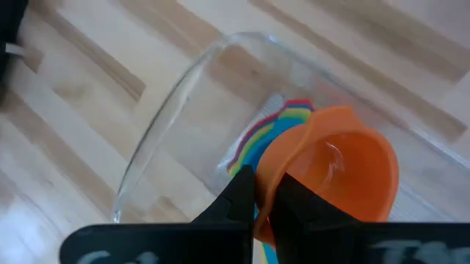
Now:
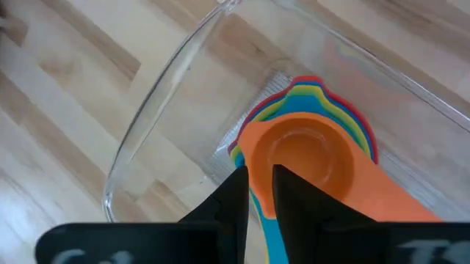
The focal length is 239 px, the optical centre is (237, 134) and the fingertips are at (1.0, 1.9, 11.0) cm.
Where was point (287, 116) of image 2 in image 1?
[278, 137]
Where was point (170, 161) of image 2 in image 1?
[174, 178]
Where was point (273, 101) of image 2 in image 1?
[267, 122]
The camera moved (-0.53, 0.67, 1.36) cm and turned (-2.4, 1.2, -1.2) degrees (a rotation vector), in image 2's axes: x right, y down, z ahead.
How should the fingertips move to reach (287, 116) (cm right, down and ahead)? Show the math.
In image 1: (278, 137)
Lens distortion: small
With the camera's turn undone = (278, 137) rotated by (2.4, -1.2, 1.2) degrees = (273, 128)
Disparity in x = 273 - 287 = -14 px
Pixels from centre = 273 - 237 = 36 px
Depth = (focal length * move right - pixels from centre * move ahead) / disparity = (239 * (-0.53) - 36 * 1.36) / (-14) = (-126.67 - 48.96) / (-14) = -175.63 / (-14) = 12.5 cm
Right of the camera = (x - centre x) * depth / focal length = (287 - 237) * 12.5 / 239 = 2.6 cm
Down from the camera = (y - centre y) * depth / focal length = (116 - 134) * 12.5 / 239 = -0.9 cm
From the fingertips = (right, down, depth) - fingertips = (2.6, -0.9, 12.5) - (1.0, 1.9, 11.0) = (1.6, -2.8, 1.5) cm
Would closing now pinch that exact spot? no
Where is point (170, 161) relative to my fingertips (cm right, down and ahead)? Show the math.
In image 1: (174, 178)
Lens distortion: small
With the camera's turn undone = (174, 178) rotated by (2.4, -1.2, 1.2) degrees = (168, 167)
Disparity in y = 167 - 161 = 6 px, too small to triangulate
Depth ~ 23.9 cm
Right of the camera = (x - centre x) * depth / focal length = (170 - 237) * 23.9 / 239 = -6.7 cm
Down from the camera = (y - centre y) * depth / focal length = (161 - 134) * 23.9 / 239 = 2.7 cm
From the fingertips = (right, down, depth) - fingertips = (-6.7, 2.7, 23.9) - (1.0, 1.9, 11.0) = (-7.7, 0.8, 12.9) cm
Would closing now pinch that exact spot? no
